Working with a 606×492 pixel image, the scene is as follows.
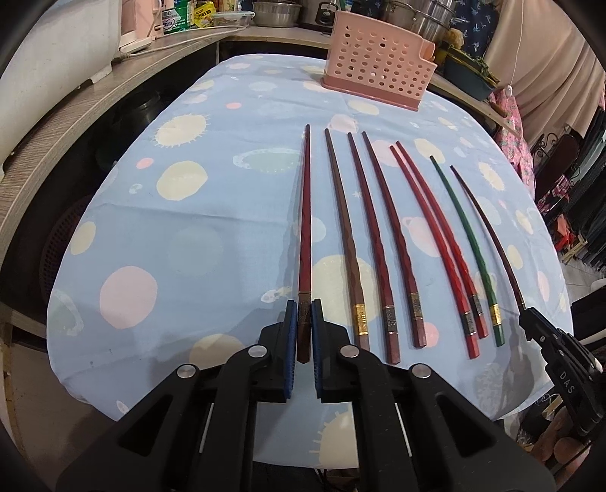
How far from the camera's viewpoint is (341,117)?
0.265 meters

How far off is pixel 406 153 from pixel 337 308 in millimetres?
207

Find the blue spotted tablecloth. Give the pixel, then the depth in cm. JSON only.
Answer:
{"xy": [189, 235], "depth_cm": 15.3}

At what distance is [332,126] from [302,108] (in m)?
0.052

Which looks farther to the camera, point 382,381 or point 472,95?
point 472,95

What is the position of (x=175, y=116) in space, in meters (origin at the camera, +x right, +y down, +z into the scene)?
(-0.163, -0.164, 0.230)

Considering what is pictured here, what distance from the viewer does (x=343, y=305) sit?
0.476 ft

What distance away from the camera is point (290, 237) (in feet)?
0.542

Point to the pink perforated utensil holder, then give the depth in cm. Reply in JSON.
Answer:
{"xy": [374, 61], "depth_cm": 27.0}

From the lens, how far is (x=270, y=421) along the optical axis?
10.1 centimetres

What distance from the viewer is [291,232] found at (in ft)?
0.548

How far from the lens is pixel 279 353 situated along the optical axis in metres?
0.076

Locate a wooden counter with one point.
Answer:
(76, 125)

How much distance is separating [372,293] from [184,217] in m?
0.148

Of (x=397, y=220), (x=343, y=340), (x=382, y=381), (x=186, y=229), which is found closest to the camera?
(x=382, y=381)

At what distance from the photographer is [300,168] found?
0.203 m

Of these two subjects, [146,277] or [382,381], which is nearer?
[382,381]

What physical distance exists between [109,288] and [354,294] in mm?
174

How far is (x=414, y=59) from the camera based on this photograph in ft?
0.837

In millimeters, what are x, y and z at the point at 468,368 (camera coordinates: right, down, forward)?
(128, 96, 128)
